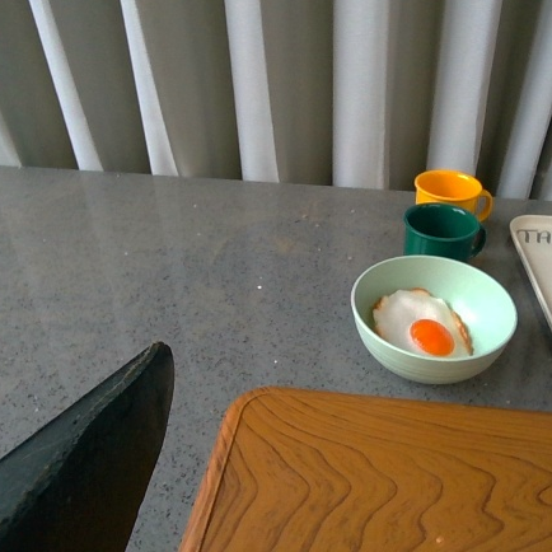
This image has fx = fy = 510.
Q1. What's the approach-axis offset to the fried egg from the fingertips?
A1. 26.1cm

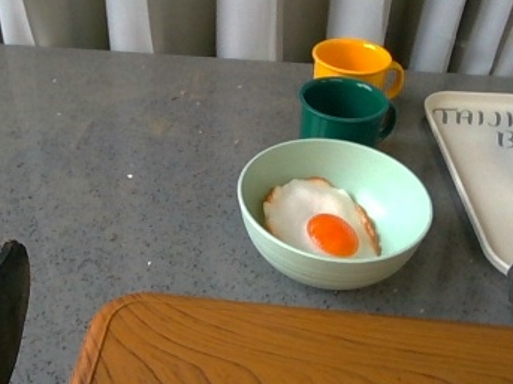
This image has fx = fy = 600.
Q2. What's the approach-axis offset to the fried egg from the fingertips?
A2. 25.7cm

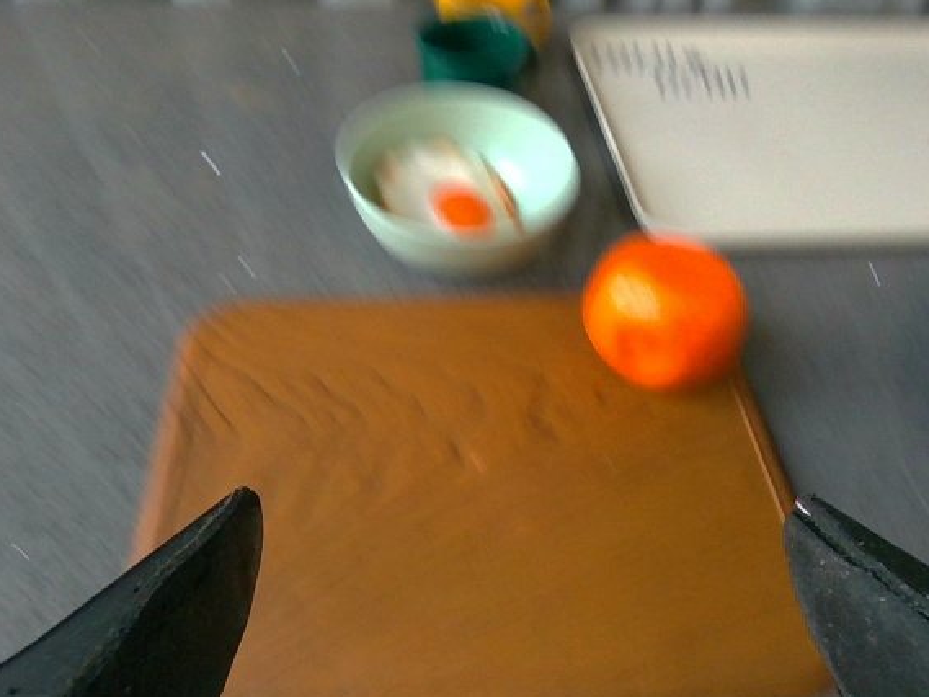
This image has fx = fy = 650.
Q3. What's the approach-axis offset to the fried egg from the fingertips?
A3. 31.4cm

